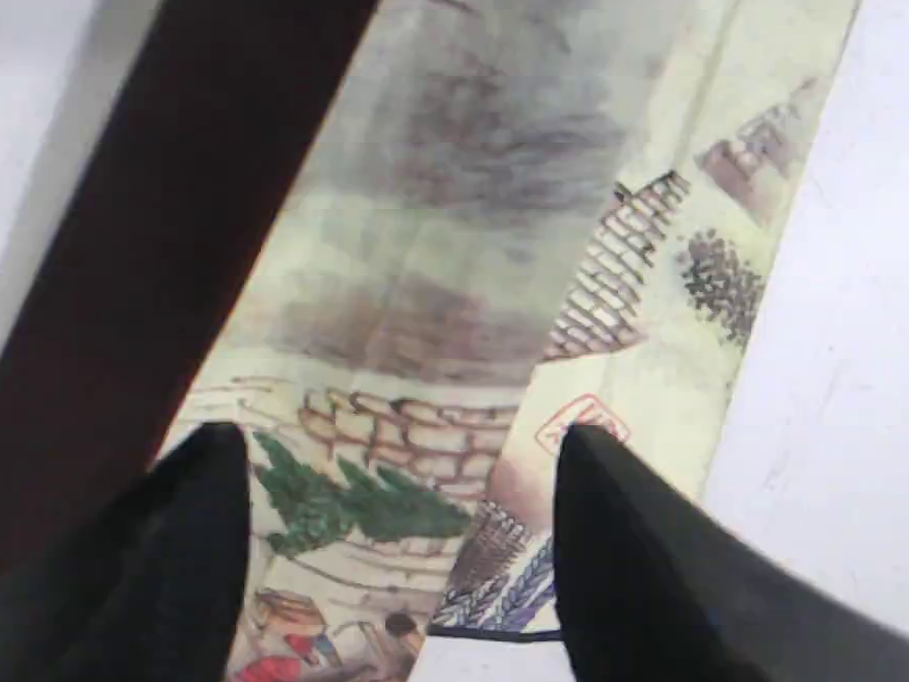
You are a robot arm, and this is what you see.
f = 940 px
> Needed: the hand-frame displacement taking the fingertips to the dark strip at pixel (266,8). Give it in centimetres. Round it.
Left 2 cm, up 6 cm, forward 1 cm.
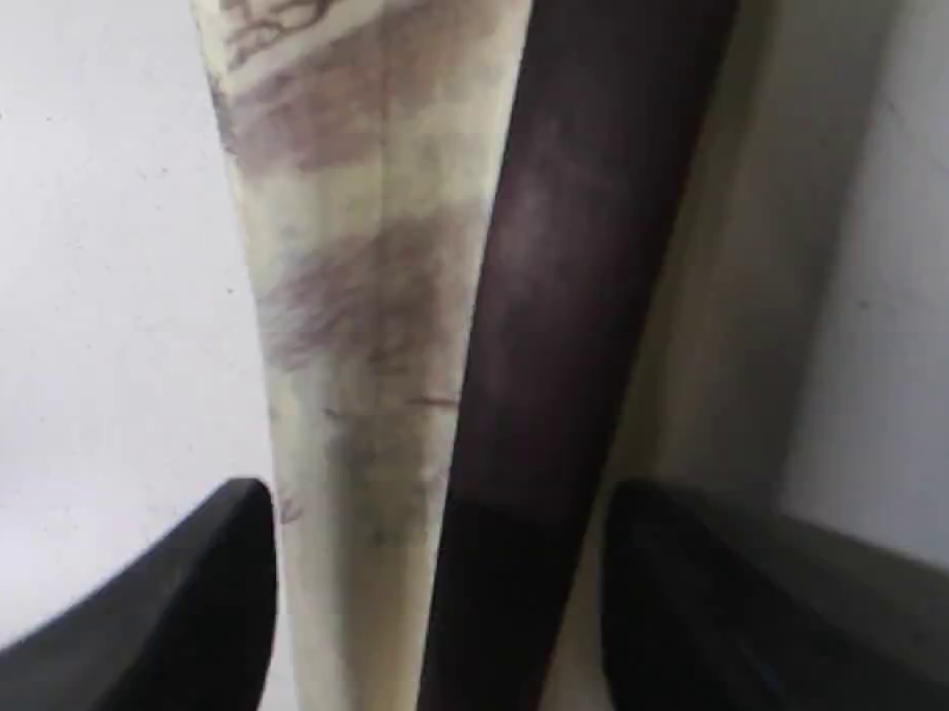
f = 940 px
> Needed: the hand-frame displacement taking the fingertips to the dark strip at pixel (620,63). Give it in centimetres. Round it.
Right 2 cm, up 6 cm, back 1 cm.
